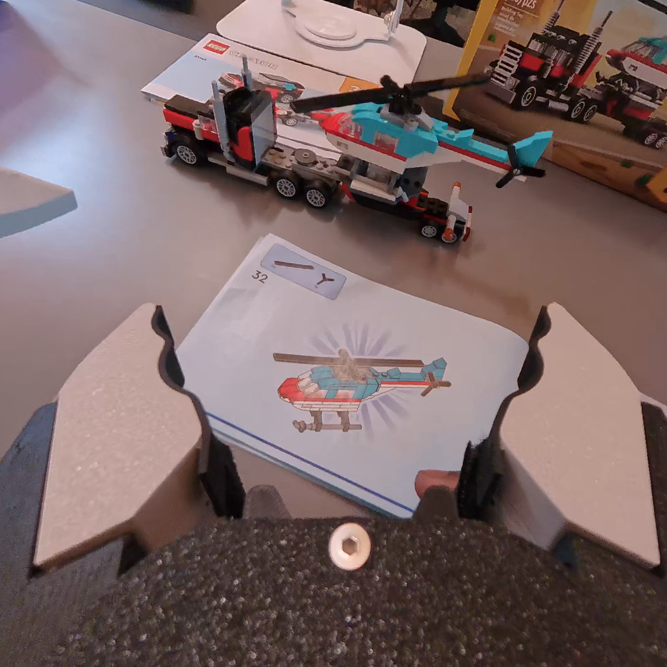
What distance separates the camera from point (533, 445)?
0.224ft

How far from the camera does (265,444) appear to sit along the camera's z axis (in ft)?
0.603

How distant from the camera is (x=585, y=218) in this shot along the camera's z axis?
0.288m

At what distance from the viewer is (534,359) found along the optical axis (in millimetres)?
90

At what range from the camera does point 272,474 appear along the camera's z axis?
7.04 inches

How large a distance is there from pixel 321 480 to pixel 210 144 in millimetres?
248

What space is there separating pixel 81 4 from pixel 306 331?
17.90 inches

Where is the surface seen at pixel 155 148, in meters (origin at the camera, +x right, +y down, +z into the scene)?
(-0.141, -0.150, 0.275)

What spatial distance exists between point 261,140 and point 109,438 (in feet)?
0.765

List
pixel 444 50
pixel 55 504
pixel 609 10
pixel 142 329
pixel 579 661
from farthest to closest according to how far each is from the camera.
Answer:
pixel 444 50 > pixel 609 10 > pixel 142 329 > pixel 55 504 > pixel 579 661

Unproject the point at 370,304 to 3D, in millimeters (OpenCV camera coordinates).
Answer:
(26, -21, 225)

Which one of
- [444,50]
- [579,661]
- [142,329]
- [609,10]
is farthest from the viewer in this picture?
[444,50]

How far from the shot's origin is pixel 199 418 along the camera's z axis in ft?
0.255

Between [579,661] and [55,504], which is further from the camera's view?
[55,504]

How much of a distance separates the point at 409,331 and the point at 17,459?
0.603 ft

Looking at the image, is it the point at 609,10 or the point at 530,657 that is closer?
the point at 530,657

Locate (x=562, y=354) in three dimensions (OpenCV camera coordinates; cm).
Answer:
(6.2, 0.5, 8.9)

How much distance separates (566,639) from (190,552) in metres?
0.050

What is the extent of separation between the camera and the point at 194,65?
327 millimetres

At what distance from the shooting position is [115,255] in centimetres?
22.7

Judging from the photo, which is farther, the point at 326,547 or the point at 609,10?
the point at 609,10

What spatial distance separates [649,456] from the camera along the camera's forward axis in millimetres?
65

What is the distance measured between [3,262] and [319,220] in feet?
0.643
